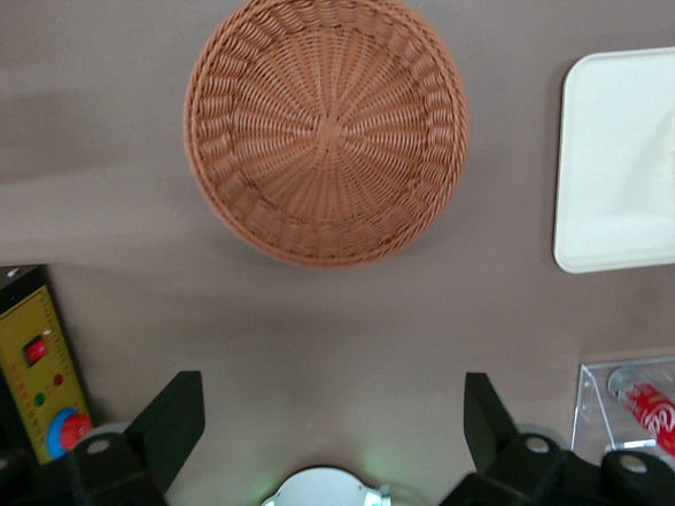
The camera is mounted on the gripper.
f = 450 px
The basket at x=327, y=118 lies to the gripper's left.
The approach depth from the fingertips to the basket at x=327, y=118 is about 35.4 cm.
